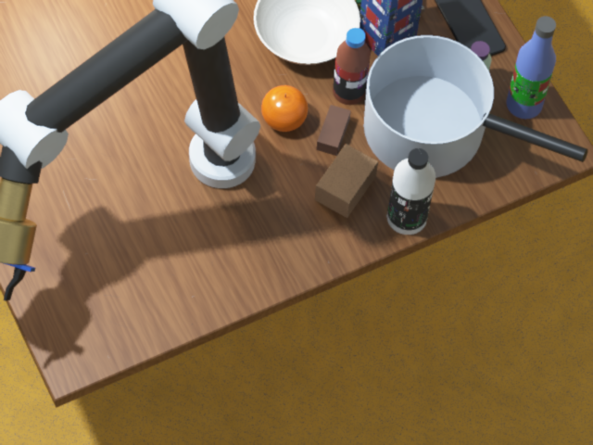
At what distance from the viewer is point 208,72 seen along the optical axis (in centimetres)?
270.2

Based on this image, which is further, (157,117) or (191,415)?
(191,415)

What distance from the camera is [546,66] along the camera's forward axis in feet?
9.716

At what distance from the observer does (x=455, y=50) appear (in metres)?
3.033

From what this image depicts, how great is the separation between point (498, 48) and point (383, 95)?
0.702 feet

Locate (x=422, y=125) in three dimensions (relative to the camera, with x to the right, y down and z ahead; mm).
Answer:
(204, -157, 3071)

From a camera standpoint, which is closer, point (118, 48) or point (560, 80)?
point (118, 48)

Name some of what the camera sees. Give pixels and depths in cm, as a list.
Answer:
- bottle (533,71): 296.7 cm
- pot (437,106): 309.0 cm

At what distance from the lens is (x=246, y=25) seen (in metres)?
3.155

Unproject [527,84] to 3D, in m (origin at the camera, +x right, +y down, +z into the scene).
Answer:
(0.367, -0.218, 3.001)

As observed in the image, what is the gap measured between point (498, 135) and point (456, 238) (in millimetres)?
748

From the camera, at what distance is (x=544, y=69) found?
9.728ft

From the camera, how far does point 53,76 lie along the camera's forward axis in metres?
3.094

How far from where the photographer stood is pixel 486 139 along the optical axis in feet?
10.067

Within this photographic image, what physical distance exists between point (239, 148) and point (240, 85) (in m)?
0.202

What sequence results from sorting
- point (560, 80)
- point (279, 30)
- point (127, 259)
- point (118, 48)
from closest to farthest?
1. point (118, 48)
2. point (127, 259)
3. point (279, 30)
4. point (560, 80)

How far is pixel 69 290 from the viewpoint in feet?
9.558

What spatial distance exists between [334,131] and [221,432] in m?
0.802
